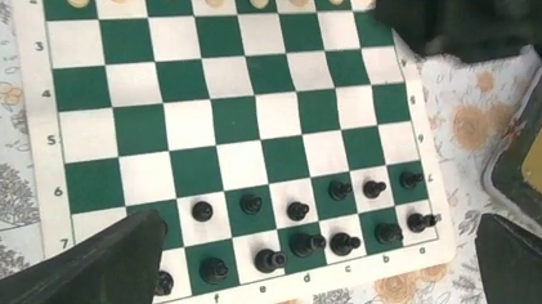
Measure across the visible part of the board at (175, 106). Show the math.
True span ≈ 33.3 cm
Edge pixels: (28, 126), (419, 74)
Span in pixels = √((419 − 28)² + (126 − 74)²) = 394 px
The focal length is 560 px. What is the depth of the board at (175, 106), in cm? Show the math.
Depth = focal length × true span ÷ span in pixels = 560 × 33.3 ÷ 394 = 47.3 cm
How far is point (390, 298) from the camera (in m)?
0.47
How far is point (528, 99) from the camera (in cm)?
56.4
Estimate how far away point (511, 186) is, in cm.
50.1
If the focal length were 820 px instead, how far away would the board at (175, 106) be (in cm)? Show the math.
Depth = focal length × true span ÷ span in pixels = 820 × 33.3 ÷ 394 = 69.3 cm
